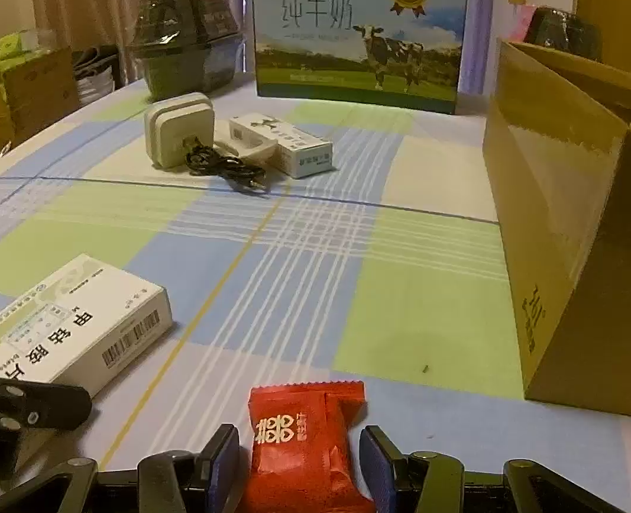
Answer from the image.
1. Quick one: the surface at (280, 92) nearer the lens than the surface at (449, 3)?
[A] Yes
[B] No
B
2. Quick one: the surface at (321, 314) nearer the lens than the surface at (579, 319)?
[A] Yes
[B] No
B
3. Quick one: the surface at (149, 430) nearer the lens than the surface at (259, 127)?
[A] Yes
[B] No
A
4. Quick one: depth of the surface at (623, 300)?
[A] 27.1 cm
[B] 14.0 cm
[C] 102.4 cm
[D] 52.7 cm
B
